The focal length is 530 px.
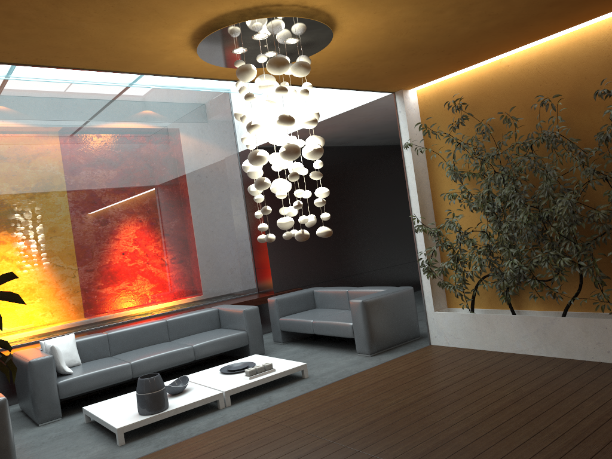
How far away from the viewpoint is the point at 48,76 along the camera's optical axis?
635 cm

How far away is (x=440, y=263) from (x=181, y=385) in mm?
3213

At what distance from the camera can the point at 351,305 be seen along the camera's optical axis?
245 inches

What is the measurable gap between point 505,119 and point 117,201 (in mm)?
5354

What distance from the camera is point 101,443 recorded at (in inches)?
177

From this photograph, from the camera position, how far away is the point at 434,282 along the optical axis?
20.2 feet

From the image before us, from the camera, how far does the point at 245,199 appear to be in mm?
8975

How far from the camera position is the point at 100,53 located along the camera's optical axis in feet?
12.4

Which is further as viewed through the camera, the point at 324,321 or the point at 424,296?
the point at 324,321

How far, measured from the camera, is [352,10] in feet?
12.0

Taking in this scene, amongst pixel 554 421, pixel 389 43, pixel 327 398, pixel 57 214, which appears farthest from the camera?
pixel 57 214

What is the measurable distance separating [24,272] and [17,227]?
0.59 m

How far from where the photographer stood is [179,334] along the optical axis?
22.7 feet

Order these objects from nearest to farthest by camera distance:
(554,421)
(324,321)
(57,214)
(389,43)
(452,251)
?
(554,421), (389,43), (452,251), (324,321), (57,214)

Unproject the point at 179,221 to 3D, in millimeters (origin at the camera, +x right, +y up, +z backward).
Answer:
(-1961, 125, -8221)

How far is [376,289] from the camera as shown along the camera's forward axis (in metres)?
6.85

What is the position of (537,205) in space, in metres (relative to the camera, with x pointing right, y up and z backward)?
(2.21, 0.23, -5.06)

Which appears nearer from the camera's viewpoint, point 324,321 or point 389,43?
point 389,43

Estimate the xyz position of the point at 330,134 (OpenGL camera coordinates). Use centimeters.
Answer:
(39, 151, -840)

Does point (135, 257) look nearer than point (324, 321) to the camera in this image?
No

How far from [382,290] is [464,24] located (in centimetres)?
350

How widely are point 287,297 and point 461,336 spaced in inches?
103

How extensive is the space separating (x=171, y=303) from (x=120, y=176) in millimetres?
2044
